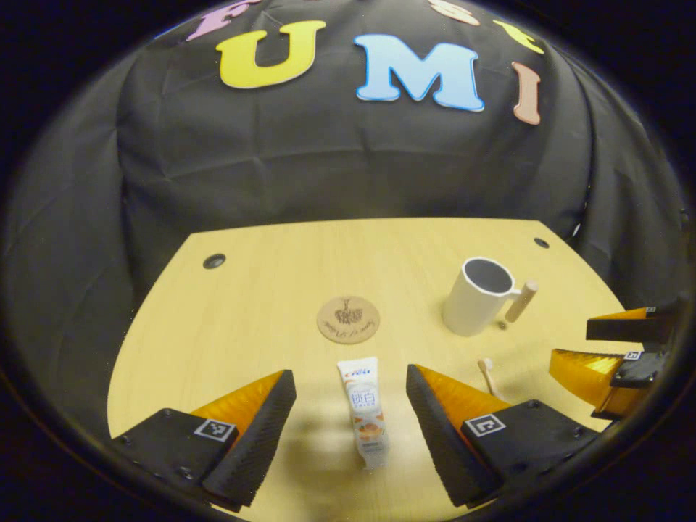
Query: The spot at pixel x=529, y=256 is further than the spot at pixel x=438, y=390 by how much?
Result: The spot at pixel x=529, y=256 sits 39 cm further back.
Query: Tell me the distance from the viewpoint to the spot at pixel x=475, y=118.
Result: Close to 55 cm.
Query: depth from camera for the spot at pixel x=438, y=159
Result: Roughly 67 cm.
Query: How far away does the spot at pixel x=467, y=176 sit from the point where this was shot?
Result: Roughly 71 cm from the viewpoint.
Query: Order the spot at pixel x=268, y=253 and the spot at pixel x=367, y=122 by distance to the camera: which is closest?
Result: Going with the spot at pixel x=268, y=253.
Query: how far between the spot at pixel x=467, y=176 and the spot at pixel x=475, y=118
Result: About 25 cm, straight-line.
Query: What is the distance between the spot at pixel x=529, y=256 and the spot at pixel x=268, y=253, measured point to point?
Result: approx 68 cm
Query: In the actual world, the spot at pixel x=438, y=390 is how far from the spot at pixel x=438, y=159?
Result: Approximately 78 cm.
